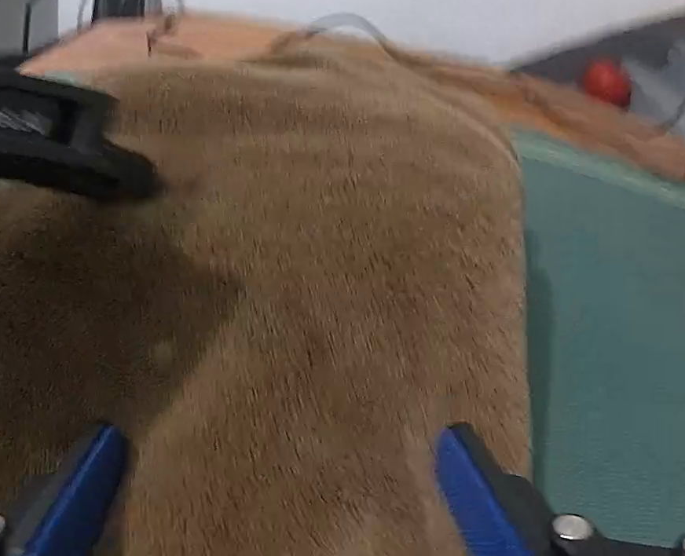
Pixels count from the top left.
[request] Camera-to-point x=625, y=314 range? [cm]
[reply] I'd say 21.8 cm.
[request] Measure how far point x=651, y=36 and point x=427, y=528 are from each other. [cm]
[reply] approx 210.0 cm
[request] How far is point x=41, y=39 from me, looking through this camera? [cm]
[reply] Roughly 169.4 cm from the viewpoint.
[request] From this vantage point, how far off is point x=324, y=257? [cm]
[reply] Close to 12.6 cm.
